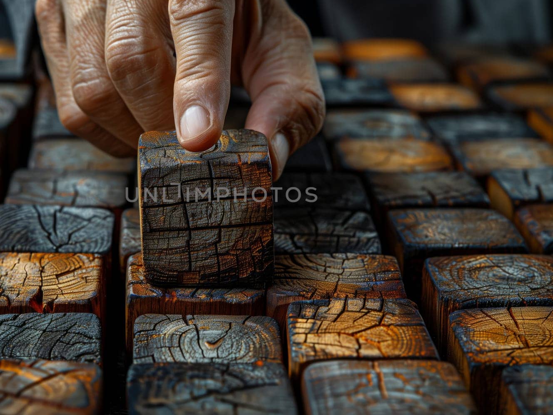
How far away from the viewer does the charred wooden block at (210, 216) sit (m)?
about 0.312 metres
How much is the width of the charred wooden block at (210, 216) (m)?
about 0.042 metres
